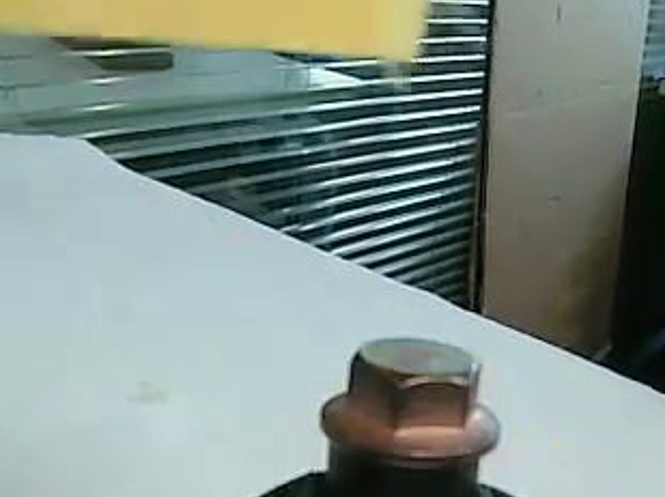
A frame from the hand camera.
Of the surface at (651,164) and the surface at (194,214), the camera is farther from the surface at (651,164).
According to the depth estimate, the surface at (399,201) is 1.157 m from the camera.
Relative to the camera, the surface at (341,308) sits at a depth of 0.547 m.
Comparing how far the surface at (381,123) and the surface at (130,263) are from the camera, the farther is the surface at (381,123).
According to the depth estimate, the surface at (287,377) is 0.462 m from the camera.
